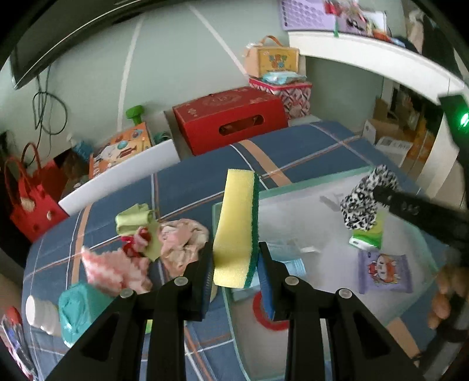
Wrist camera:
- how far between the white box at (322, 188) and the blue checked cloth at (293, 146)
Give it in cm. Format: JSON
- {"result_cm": 14.4}
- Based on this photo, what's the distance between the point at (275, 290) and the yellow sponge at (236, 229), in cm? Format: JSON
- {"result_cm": 5.4}
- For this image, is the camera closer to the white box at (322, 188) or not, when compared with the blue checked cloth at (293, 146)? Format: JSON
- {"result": true}
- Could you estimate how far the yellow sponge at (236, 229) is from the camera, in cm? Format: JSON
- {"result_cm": 12.0}
